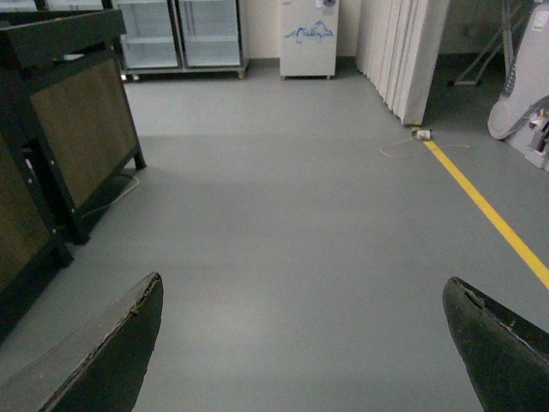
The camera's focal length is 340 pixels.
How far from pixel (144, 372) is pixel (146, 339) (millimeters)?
10 mm.
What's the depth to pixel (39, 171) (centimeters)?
109.0 cm.
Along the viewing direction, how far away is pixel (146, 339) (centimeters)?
8.7 cm.
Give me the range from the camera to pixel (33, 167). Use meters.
1.079 m.
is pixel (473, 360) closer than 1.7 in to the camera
No.
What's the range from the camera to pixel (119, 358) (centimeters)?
7.6 cm.
